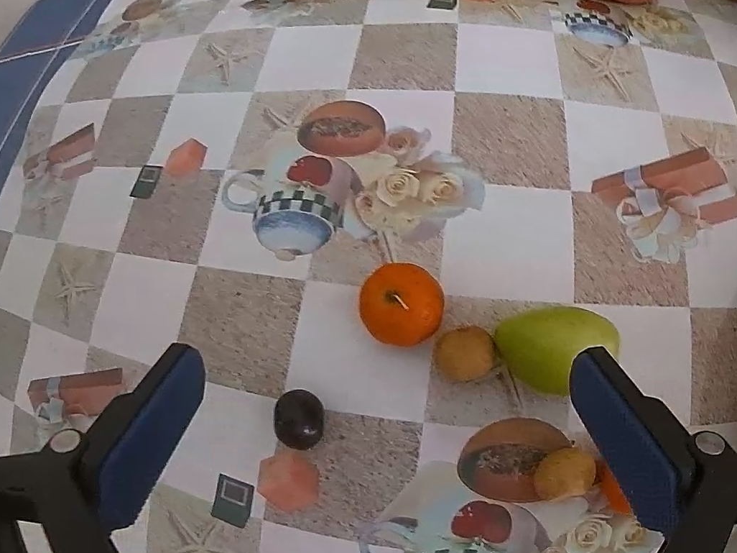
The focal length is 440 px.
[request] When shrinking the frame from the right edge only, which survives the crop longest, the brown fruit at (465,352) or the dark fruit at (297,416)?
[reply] The dark fruit
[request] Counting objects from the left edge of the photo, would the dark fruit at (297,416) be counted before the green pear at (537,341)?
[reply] Yes
